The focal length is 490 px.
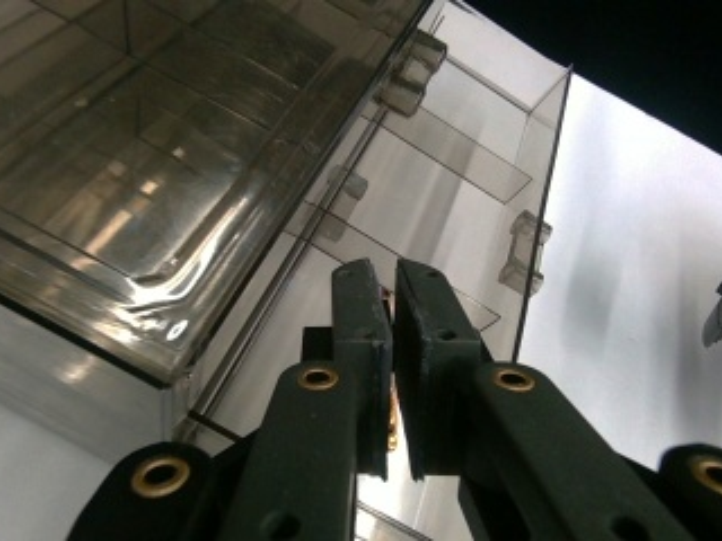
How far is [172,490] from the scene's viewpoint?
52 mm

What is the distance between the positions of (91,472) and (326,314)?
94mm

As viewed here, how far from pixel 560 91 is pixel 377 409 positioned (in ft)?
0.680

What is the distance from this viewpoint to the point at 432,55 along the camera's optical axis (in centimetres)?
14.9

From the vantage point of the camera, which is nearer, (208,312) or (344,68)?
(208,312)

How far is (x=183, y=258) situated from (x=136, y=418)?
1.21 inches

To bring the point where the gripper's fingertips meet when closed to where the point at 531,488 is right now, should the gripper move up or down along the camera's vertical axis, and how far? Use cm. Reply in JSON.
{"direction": "down", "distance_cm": 1.7}

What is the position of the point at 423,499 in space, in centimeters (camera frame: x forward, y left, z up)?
(17.2, -2.2, -8.0)

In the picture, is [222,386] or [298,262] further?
[298,262]

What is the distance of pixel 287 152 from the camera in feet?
0.295

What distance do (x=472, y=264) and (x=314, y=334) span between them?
0.505ft

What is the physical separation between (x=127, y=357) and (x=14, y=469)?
0.110 metres

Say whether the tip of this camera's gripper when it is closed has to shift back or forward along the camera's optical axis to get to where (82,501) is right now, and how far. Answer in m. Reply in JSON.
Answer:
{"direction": "forward", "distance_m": 0.023}

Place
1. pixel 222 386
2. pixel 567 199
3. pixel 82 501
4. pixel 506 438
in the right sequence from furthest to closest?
pixel 567 199 > pixel 222 386 > pixel 82 501 > pixel 506 438

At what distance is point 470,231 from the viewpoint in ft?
0.800

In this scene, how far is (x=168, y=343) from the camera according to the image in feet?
0.212

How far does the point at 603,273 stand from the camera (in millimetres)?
261

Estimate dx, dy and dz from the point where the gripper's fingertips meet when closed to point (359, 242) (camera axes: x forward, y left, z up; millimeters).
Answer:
(103, 6, 20)

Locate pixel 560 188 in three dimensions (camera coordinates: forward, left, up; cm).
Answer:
(28.4, -11.4, 4.7)

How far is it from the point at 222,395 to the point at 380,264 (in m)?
0.088

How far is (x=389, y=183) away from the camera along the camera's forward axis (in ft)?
0.788

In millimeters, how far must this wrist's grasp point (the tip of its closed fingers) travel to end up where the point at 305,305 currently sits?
83

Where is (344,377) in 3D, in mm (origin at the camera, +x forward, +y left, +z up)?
(72, 3, -16)

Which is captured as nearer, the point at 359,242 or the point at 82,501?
the point at 82,501

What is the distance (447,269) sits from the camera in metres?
0.226

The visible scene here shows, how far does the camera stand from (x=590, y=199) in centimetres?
28.8

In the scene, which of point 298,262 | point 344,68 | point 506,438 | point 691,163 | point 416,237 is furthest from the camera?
point 691,163
